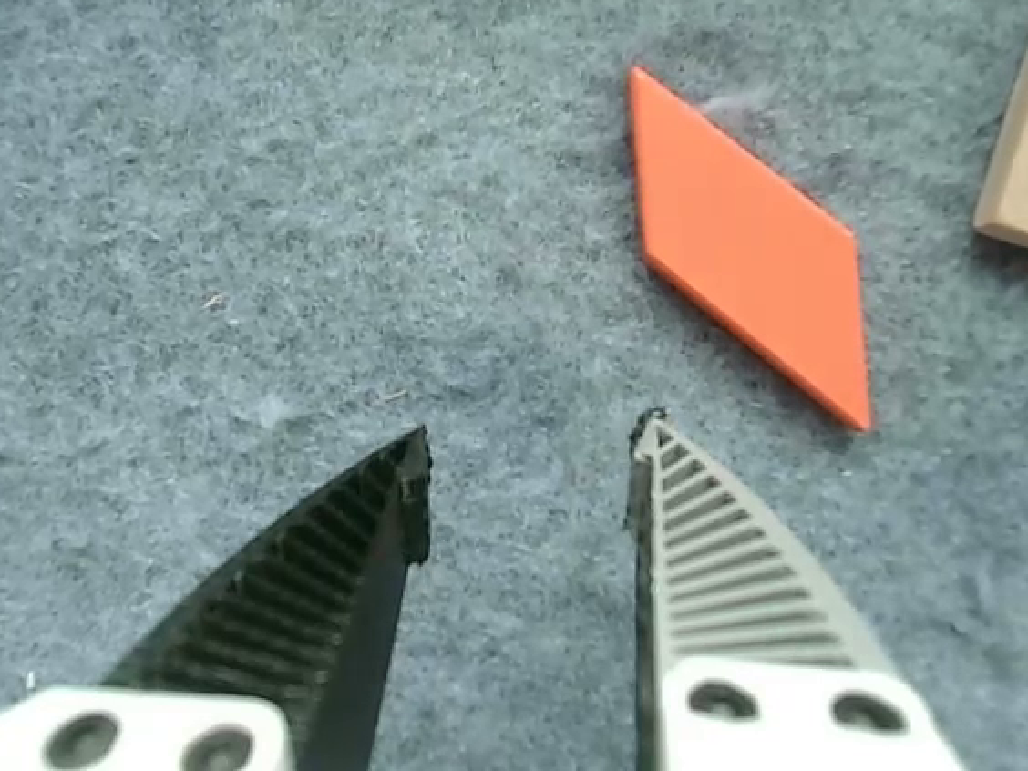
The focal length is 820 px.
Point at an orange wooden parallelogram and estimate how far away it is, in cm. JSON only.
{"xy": [748, 245], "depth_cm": 14.3}
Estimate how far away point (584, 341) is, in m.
0.153
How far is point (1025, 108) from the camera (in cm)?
14.1
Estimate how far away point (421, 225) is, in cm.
15.7
